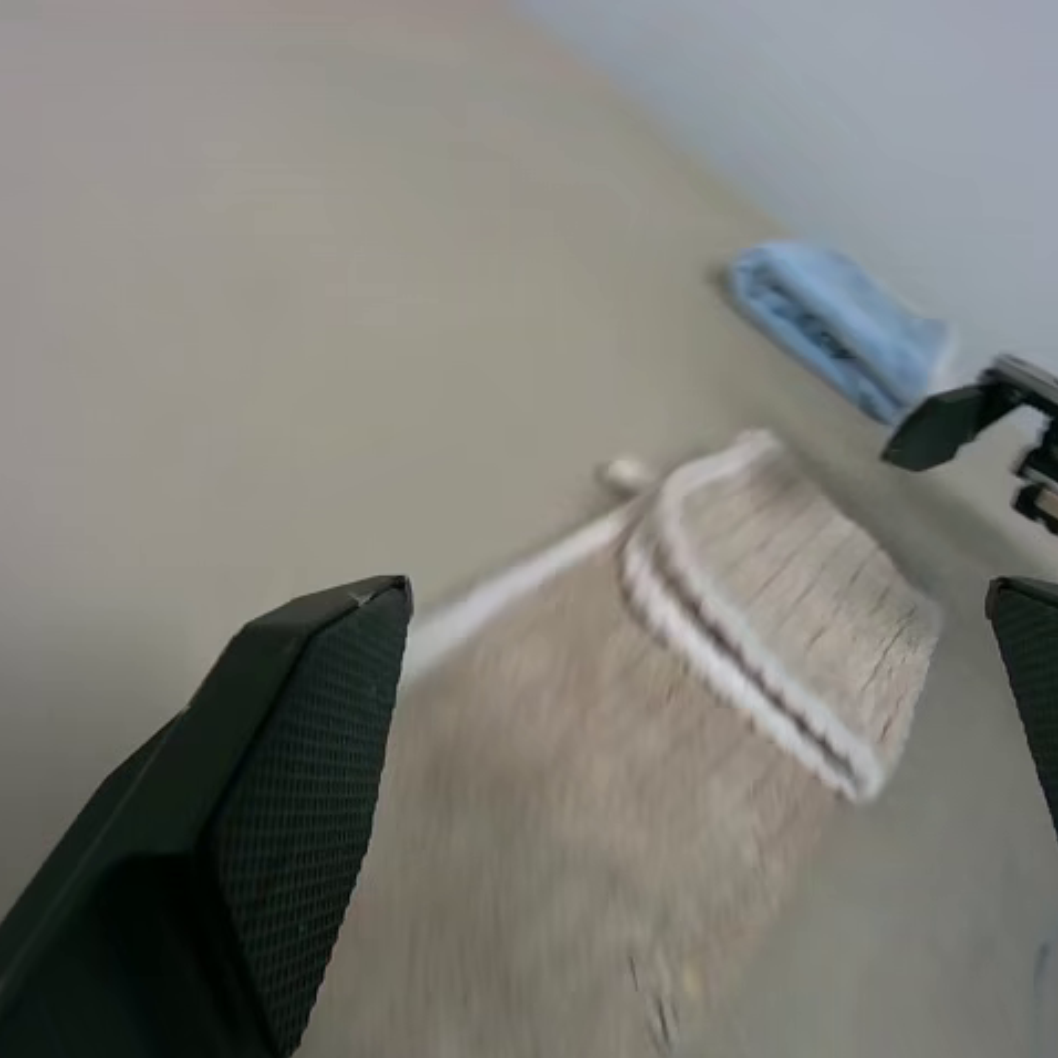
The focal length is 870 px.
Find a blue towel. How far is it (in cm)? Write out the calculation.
Position in the image: (808, 297)
Endpoints: (739, 256), (928, 383)
Size in the image = sqrt((928 - 739)^2 + (383 - 256)^2) = 228 px
Real size ≈ 14.7 cm
Depth = focal length * real size / size in the image = 870 * 14.7 / 228 = 56.1 cm
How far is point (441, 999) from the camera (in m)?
0.157
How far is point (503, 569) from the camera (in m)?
0.252
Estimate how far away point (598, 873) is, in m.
0.197
